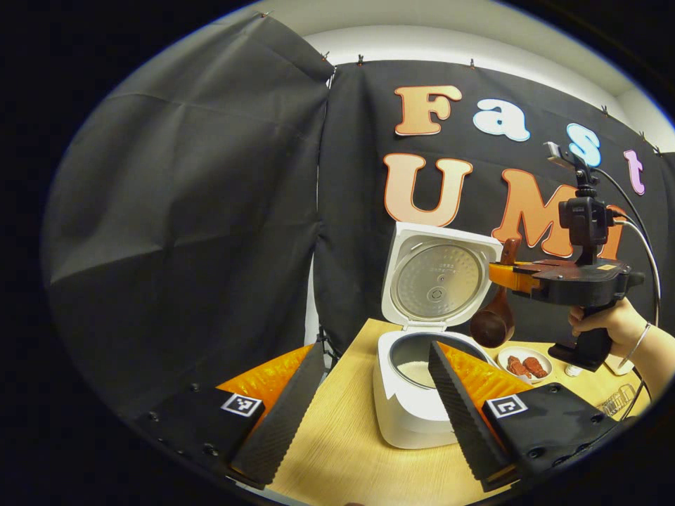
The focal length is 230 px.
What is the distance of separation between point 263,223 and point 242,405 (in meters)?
0.664

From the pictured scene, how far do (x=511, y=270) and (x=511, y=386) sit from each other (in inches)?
8.90

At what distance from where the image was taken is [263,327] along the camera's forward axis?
734mm

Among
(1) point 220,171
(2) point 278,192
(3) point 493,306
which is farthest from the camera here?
(2) point 278,192

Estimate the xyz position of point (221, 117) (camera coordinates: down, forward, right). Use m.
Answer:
(-0.389, 0.420, -0.320)

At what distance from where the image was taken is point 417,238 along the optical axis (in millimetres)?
365

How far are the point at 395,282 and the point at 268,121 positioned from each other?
65.1cm

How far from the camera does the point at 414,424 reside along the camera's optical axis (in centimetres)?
18.9

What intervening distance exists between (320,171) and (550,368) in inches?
46.92

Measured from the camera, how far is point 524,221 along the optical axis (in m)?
0.558

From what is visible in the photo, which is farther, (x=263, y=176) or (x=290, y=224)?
(x=290, y=224)

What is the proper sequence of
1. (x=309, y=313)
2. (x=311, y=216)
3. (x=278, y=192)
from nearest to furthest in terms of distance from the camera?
(x=278, y=192)
(x=311, y=216)
(x=309, y=313)

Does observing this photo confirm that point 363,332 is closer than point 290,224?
Yes

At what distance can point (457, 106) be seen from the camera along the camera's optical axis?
607 mm

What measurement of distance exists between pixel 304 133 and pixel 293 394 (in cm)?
89.1

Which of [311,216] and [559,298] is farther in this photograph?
[311,216]

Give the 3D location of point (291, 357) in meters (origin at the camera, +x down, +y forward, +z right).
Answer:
(0.072, 0.124, -0.031)

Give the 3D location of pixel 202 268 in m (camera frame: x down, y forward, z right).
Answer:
(0.040, 0.494, -0.343)

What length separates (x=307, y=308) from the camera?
1066mm

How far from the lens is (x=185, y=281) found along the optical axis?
17.68 inches

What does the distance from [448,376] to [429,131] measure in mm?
894

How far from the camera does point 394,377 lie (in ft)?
1.002

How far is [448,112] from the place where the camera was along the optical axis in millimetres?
633
